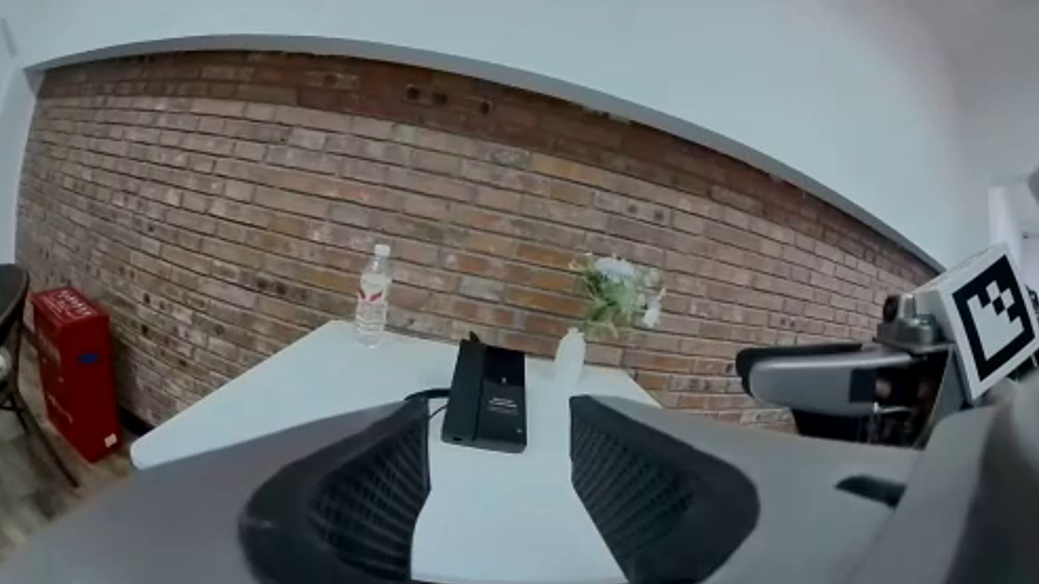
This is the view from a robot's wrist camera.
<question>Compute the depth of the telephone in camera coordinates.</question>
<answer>~46.7 cm</answer>
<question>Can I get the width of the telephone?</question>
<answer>~11.8 cm</answer>
